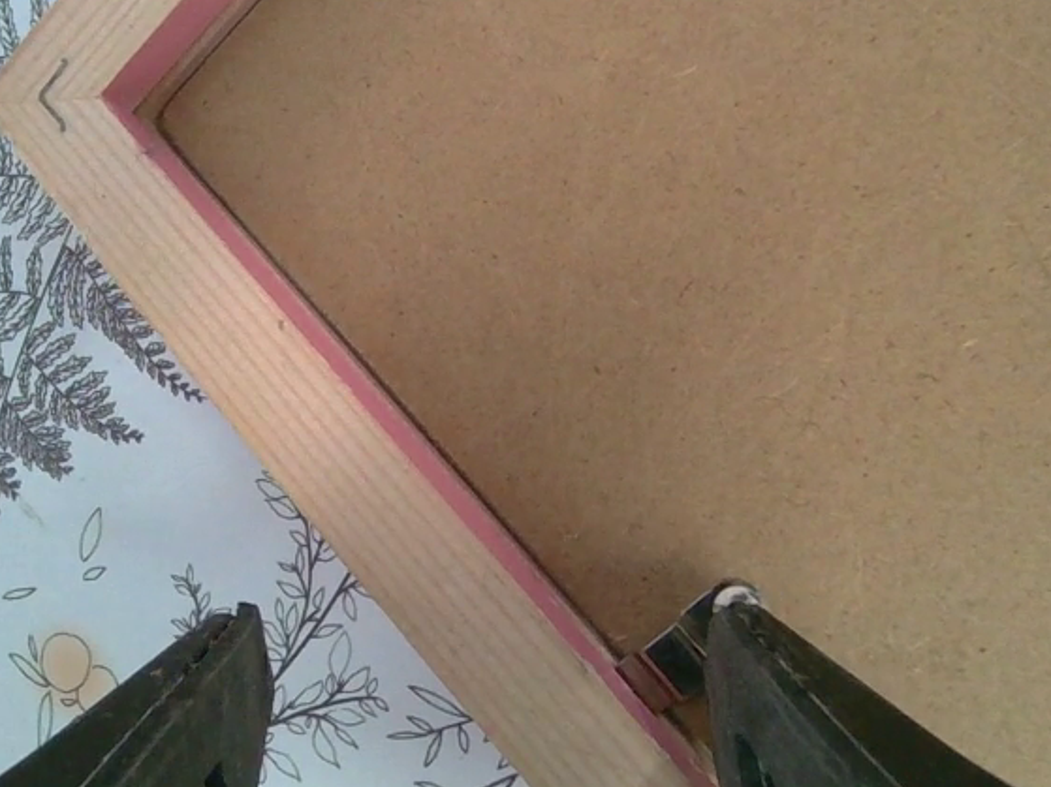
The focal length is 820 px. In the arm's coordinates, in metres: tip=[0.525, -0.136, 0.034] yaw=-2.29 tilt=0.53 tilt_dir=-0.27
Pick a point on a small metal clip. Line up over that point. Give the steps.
Small metal clip: at (674, 658)
Going straight down, the gripper lands at: (486, 650)
Offset right in the image ≈ 0.022 m
Offset up in the image ≈ -0.002 m
Image right, in the arm's axes = (cos(yaw), sin(yaw)) = (cos(-2.29), sin(-2.29)) = (-0.659, -0.752)
Image up, in the arm's axes = (-sin(yaw), cos(yaw)) = (0.752, -0.659)
Move = offset right × image right + offset up × image up = 0.022 × (-0.659, -0.752) + (-0.002) × (0.752, -0.659) = (-0.016, -0.015) m
New position = tip + move = (0.525, -0.136) + (-0.016, -0.015) = (0.509, -0.151) m
Distance to move = √((-0.016)² + (-0.015)²) = 0.022 m
Lined up before the move (within 0.02 m)? 0.022 ≥ 0.02, so no
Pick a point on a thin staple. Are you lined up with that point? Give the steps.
Thin staple: at (51, 94)
Going straight down, the gripper lands at: (486, 650)
Offset right in the image ≈ -0.060 m
Offset up in the image ≈ 0.073 m
Image right, in the arm's axes = (cos(yaw), sin(yaw)) = (cos(-2.29), sin(-2.29)) = (-0.659, -0.752)
Image up, in the arm's axes = (-sin(yaw), cos(yaw)) = (0.752, -0.659)
Move = offset right × image right + offset up × image up = -0.060 × (-0.659, -0.752) + 0.073 × (0.752, -0.659) = (0.094, -0.003) m
New position = tip + move = (0.525, -0.136) + (0.094, -0.003) = (0.619, -0.139) m
Distance to move = √(0.094² + (-0.003)²) = 0.094 m
Lined up (within 0.02 m)? 0.094 ≥ 0.02, so no
